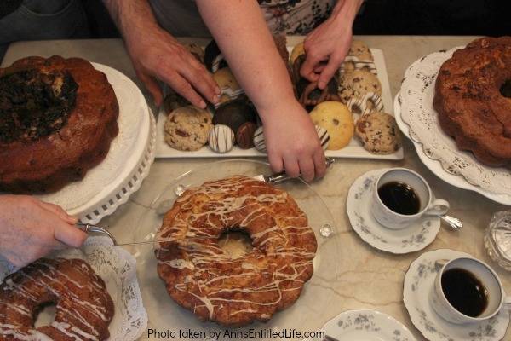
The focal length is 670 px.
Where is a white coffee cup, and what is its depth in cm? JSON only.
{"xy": [460, 295], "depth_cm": 95.9}
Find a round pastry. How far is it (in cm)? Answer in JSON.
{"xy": [247, 271], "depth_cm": 96.5}
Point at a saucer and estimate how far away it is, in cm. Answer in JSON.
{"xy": [379, 230], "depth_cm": 105.8}
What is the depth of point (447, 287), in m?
0.960
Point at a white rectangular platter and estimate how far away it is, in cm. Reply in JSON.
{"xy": [253, 152], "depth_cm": 114.2}
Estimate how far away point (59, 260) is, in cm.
100.6
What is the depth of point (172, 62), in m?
1.096
